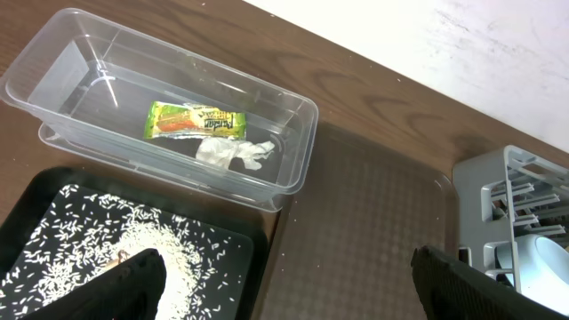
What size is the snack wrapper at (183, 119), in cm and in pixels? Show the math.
Actual span ~ 13.2 cm
Endpoints: (147, 119), (245, 120)
Span in pixels = sqrt((245 - 147)**2 + (120 - 119)**2) = 98 px
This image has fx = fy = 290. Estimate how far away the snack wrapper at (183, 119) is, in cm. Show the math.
Distance = focal length * actual span / span in pixels = 290 * 13.2 / 98 = 39.1 cm
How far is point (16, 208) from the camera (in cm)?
31.9
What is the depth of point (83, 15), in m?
0.325
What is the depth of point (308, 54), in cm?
54.5
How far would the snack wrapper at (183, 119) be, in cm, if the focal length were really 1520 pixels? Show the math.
Distance = focal length * actual span / span in pixels = 1520 * 13.2 / 98 = 204.7 cm
